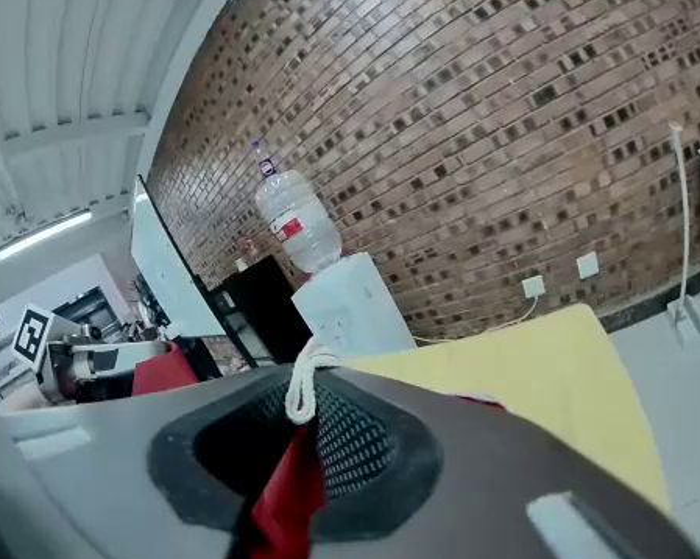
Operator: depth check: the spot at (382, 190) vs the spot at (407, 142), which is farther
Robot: the spot at (382, 190)
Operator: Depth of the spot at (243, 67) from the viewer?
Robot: 88.9 cm
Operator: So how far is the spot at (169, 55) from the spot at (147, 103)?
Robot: 57.8 cm
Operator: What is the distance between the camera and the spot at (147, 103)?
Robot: 132.0 cm
